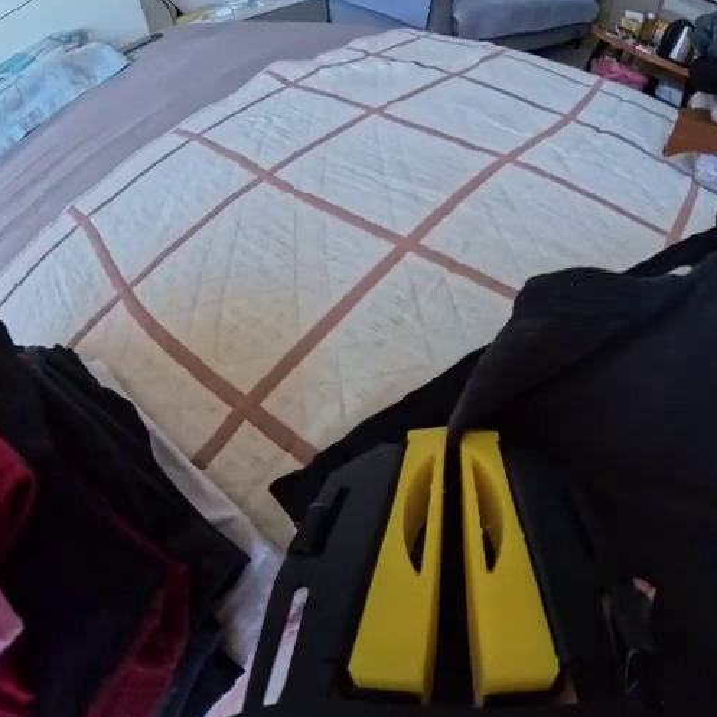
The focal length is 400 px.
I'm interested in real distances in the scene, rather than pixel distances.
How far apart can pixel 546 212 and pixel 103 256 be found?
44.3 centimetres

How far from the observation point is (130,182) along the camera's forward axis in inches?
18.64

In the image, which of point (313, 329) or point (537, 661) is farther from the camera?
point (313, 329)

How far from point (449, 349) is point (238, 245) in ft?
0.697

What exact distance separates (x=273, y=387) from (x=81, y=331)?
0.213 metres

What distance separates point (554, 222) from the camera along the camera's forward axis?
0.338m

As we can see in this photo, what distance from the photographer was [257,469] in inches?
9.33

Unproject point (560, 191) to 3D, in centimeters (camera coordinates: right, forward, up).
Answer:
(19.5, 36.6, 17.9)

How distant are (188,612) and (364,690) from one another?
9.7 cm

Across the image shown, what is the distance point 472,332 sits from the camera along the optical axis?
275mm

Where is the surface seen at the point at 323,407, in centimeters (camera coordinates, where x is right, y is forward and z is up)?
(-2.2, 25.5, -3.0)

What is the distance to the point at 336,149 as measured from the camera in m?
0.438

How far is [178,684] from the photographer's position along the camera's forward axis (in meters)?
0.118

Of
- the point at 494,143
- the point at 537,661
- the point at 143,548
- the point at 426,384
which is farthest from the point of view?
the point at 494,143

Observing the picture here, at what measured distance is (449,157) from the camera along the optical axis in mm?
409

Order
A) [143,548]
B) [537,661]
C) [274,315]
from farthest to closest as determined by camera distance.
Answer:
[274,315], [143,548], [537,661]

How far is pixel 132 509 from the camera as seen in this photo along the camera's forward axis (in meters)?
0.141

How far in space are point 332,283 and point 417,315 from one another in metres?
0.073

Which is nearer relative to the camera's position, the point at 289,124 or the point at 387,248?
the point at 387,248

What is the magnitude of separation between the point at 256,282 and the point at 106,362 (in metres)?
0.139

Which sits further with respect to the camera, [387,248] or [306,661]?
[387,248]

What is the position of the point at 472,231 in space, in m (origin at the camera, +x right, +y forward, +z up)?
(0.094, 0.336, 0.112)

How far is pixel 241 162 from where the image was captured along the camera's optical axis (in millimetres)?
448
